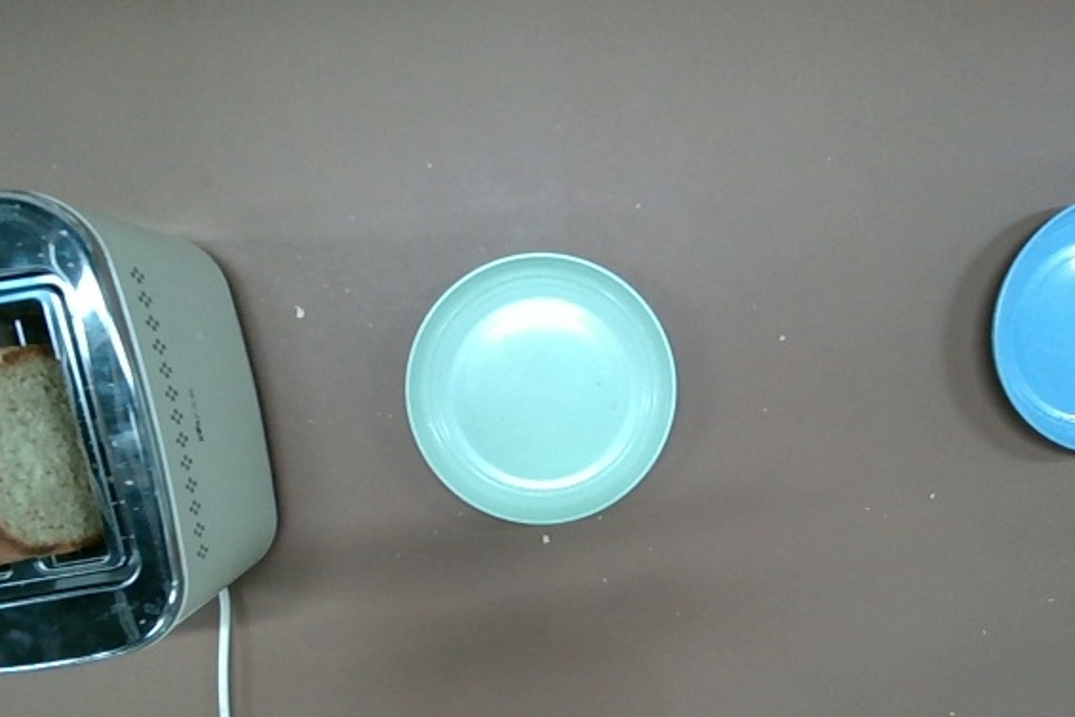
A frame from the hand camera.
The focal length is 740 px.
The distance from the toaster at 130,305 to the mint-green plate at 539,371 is 0.273 meters.
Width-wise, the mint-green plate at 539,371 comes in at 0.199 meters.
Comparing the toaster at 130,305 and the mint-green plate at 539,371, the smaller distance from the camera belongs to the toaster.
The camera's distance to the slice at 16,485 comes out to 0.356 meters.
